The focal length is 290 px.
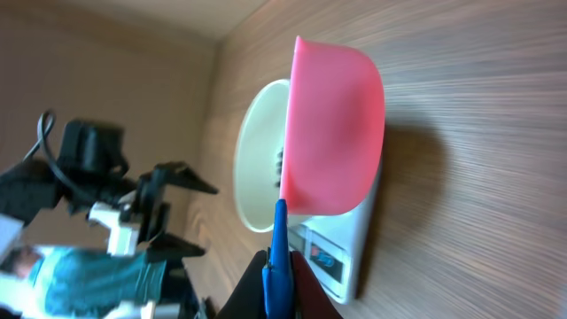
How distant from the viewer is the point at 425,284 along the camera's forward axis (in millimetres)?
244

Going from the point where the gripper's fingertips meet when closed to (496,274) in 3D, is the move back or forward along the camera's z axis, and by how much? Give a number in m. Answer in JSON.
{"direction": "forward", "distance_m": 0.106}

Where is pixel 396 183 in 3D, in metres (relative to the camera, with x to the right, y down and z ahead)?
(0.115, 0.025, 0.284)

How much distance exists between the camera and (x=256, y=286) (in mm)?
68

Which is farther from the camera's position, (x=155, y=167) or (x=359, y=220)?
(x=155, y=167)

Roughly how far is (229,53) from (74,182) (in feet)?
2.019

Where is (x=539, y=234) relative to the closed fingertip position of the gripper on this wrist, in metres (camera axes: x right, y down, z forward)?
(0.167, 0.014, 0.088)

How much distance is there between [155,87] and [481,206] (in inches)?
37.70

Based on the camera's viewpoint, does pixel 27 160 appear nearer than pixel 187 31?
Yes

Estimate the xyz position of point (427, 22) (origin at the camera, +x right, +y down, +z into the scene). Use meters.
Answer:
(0.143, -0.133, 0.278)

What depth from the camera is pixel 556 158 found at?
0.595 ft

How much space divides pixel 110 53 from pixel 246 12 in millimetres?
451

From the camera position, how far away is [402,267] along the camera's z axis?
0.265m

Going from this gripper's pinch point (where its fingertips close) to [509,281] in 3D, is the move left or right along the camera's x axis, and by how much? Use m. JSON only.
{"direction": "right", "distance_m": 0.156}

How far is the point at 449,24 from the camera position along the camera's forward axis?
257 mm

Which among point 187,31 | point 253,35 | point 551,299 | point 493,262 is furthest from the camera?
point 187,31

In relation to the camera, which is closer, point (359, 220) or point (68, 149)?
point (359, 220)

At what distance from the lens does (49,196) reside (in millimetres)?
364

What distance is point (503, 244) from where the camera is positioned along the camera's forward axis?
0.654 feet

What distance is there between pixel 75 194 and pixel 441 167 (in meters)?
0.436

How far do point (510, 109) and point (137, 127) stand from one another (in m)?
0.970

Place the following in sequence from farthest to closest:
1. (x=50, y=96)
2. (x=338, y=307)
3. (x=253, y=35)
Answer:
1. (x=50, y=96)
2. (x=253, y=35)
3. (x=338, y=307)

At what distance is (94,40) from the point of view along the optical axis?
849mm

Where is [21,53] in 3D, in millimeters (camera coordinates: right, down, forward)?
(-711, -290, 782)

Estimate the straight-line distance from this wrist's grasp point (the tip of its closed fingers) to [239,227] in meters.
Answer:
0.541

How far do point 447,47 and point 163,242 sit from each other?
420 mm

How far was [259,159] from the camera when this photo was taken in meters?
0.397
